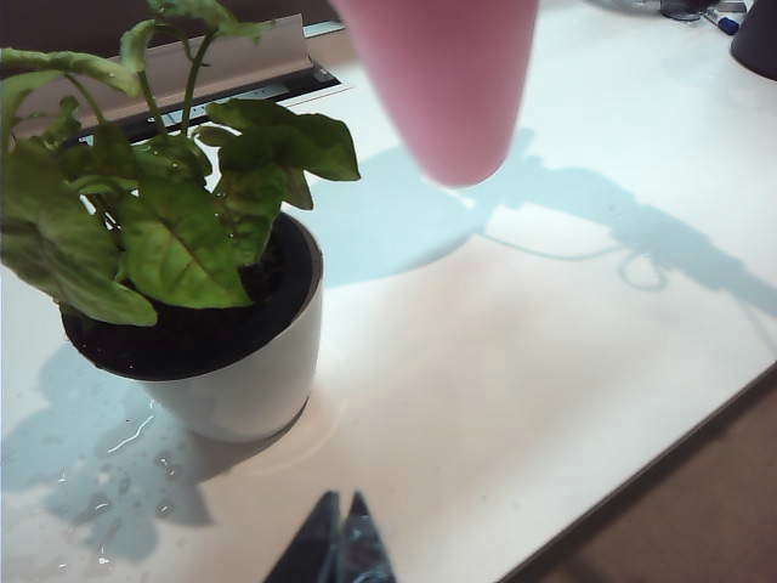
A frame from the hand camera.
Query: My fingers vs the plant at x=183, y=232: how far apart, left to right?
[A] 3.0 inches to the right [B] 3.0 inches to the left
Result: [B]
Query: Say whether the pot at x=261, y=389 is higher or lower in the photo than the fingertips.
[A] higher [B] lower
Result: [A]
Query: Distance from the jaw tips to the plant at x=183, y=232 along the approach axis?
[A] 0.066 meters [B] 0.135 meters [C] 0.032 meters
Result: [B]
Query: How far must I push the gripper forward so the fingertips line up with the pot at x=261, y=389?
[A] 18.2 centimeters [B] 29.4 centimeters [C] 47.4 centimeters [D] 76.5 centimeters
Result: [A]
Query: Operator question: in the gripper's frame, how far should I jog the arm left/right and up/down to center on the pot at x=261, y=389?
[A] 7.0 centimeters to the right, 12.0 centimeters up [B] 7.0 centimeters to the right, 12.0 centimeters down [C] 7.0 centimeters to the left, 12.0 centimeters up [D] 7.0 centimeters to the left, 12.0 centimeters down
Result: [D]
